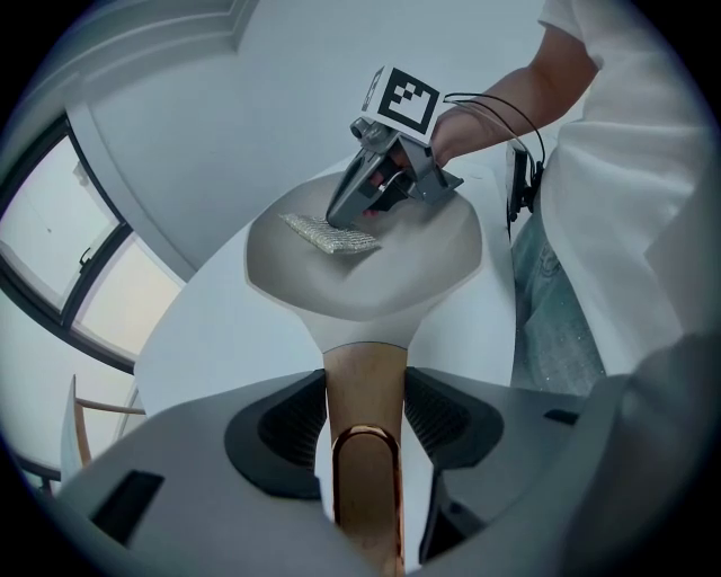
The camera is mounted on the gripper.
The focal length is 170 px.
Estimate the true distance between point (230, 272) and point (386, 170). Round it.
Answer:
0.35 m
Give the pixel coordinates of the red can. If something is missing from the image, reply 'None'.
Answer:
None
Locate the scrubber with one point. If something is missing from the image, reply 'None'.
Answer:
(329, 236)
